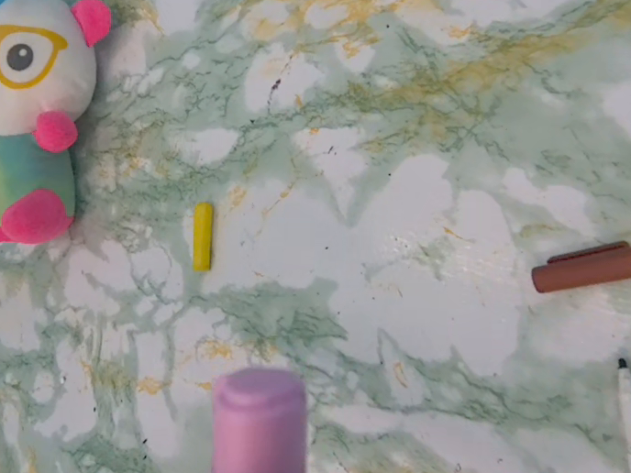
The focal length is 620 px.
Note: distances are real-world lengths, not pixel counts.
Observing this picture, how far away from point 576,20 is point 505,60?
0.109 ft

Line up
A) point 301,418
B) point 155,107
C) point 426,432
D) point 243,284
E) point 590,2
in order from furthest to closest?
1. point 155,107
2. point 243,284
3. point 426,432
4. point 590,2
5. point 301,418

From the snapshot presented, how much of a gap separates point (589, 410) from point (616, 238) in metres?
0.068

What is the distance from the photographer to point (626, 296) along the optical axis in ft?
0.890

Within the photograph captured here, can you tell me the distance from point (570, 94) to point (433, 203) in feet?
0.254

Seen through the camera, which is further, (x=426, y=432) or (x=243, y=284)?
(x=243, y=284)

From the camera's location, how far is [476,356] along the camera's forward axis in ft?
0.998

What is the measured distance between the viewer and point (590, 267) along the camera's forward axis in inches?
10.67

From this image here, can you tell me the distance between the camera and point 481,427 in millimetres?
302

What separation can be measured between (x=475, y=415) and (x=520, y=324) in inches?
1.79

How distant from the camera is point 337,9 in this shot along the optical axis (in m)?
0.358

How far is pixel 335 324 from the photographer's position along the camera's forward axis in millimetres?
348

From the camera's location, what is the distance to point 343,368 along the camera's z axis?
34.4 cm

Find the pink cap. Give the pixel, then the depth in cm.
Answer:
(260, 445), 8.1 cm

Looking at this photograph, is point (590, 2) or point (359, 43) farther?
point (359, 43)

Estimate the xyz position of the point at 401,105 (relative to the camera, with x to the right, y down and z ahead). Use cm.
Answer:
(4.5, -6.7, 33.2)

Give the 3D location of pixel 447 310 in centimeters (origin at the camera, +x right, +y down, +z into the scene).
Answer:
(6.2, 3.2, 31.3)

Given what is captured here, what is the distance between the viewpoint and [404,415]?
32.2 cm
